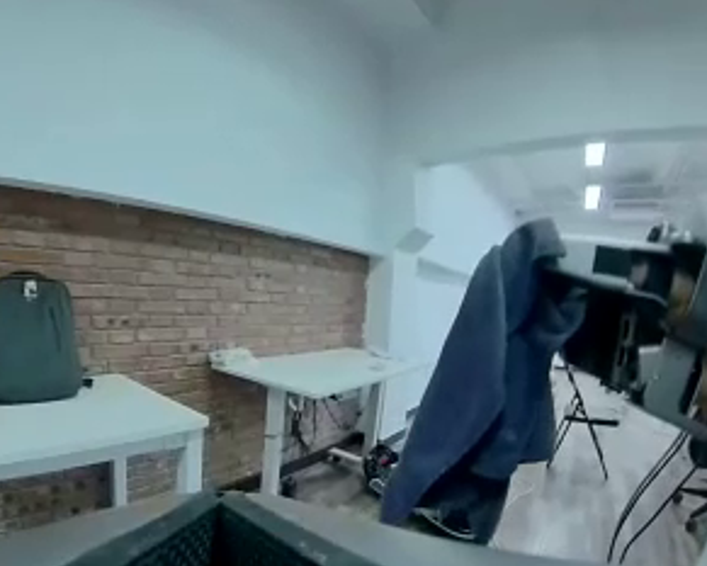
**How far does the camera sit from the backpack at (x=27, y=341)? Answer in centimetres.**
The backpack at (x=27, y=341) sits about 70 centimetres away.

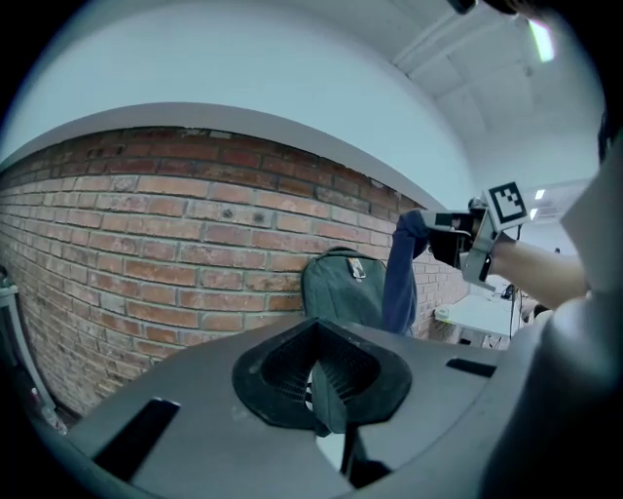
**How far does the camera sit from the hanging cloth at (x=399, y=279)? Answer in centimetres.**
The hanging cloth at (x=399, y=279) sits about 24 centimetres away.

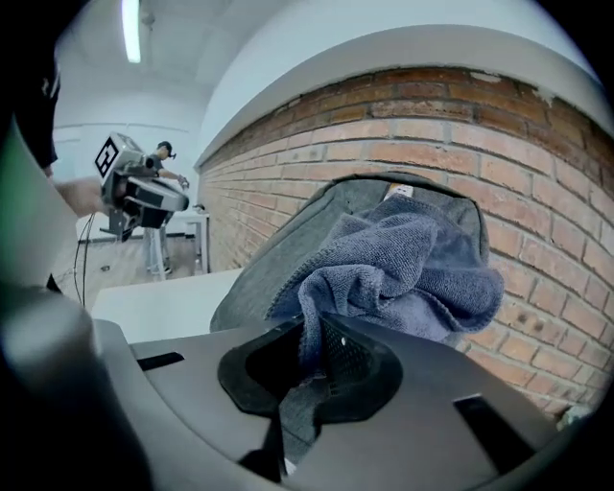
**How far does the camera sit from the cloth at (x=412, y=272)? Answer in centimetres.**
The cloth at (x=412, y=272) sits about 10 centimetres away.

